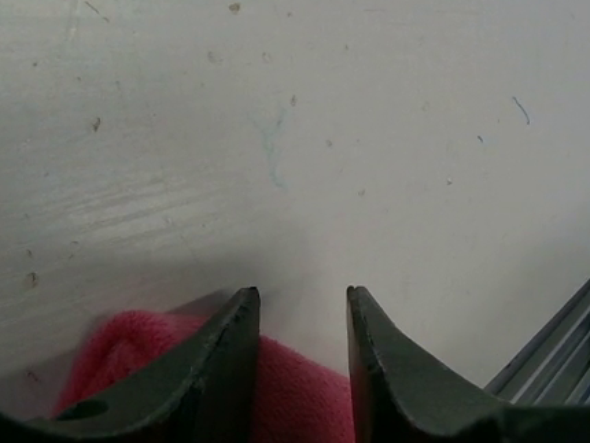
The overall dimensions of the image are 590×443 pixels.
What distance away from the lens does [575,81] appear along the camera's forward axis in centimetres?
31.1

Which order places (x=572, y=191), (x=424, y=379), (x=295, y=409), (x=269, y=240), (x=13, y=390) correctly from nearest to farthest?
(x=424, y=379) → (x=13, y=390) → (x=295, y=409) → (x=269, y=240) → (x=572, y=191)

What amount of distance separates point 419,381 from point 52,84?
9.4 cm

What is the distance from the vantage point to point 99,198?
0.12 m

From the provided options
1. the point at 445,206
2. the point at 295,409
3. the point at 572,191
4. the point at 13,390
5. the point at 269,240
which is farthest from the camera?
the point at 572,191

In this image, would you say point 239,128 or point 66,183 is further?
point 239,128

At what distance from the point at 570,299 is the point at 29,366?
328mm

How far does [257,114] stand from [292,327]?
6.7 centimetres

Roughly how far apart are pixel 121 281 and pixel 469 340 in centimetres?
18.0

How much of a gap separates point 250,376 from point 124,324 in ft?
0.10

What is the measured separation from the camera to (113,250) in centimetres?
12.8

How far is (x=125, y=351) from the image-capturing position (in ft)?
0.40

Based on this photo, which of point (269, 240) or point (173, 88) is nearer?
point (173, 88)

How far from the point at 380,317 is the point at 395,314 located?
3.74 inches

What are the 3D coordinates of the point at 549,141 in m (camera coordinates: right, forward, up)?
(0.144, 0.292, 0.045)

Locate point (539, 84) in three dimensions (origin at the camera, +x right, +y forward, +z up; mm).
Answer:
(132, 276, 74)

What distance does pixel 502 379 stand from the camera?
0.28 m

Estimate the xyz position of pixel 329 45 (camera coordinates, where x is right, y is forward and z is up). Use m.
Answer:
(0.011, 0.168, 0.056)

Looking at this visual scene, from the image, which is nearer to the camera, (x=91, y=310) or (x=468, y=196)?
(x=91, y=310)

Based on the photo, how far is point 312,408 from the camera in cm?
14.0

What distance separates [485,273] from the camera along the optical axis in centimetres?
25.6

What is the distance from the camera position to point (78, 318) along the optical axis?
12.5cm

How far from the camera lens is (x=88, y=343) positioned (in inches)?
4.98
